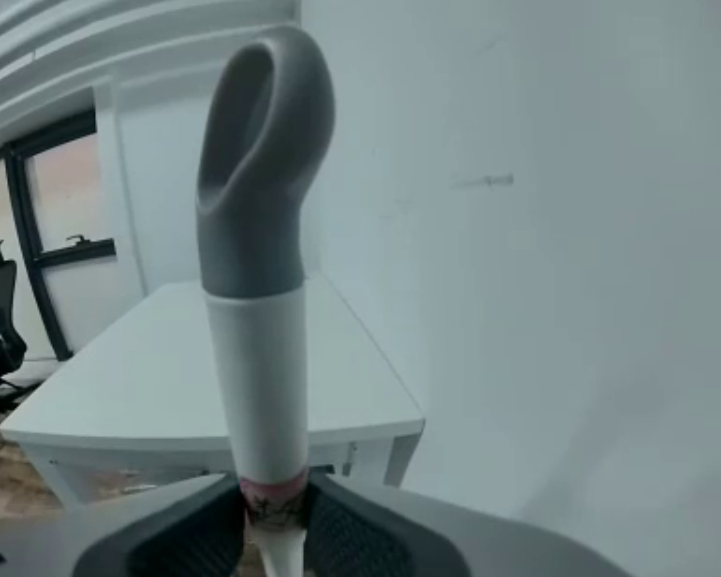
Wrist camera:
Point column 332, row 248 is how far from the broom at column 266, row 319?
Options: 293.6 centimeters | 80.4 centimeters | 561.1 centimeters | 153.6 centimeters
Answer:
80.4 centimeters
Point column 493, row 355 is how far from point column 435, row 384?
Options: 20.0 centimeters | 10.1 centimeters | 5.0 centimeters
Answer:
10.1 centimeters
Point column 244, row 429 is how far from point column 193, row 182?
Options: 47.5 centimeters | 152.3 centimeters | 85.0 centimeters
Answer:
152.3 centimeters
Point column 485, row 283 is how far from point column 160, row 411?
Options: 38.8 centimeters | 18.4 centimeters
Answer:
38.8 centimeters
